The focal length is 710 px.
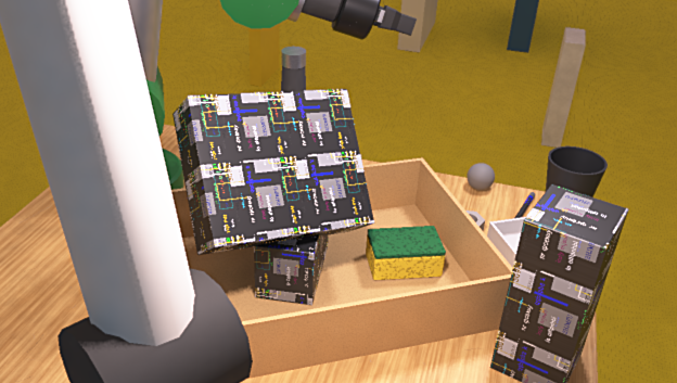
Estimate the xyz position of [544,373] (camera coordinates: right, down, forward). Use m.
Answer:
(0.205, 0.182, 0.710)

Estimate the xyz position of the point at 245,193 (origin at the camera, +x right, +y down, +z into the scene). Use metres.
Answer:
(-0.097, 0.002, 0.737)

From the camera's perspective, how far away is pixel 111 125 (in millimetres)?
391

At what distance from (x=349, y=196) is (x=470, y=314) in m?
0.184

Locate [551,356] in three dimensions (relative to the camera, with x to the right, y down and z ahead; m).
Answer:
(0.208, 0.162, 0.695)

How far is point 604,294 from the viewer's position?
2.208 meters

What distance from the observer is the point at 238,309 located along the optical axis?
800 millimetres

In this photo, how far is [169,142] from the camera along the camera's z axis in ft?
3.697

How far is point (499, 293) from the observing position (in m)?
0.766

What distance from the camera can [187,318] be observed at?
458 millimetres

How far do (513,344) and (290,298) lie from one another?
25.3 centimetres

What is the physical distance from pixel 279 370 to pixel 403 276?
0.681 feet

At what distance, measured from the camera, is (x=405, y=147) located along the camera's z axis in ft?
9.693

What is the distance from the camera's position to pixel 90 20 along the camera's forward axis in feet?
1.218

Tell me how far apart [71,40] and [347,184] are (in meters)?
0.462

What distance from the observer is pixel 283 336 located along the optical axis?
70.2cm

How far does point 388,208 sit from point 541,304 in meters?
0.347
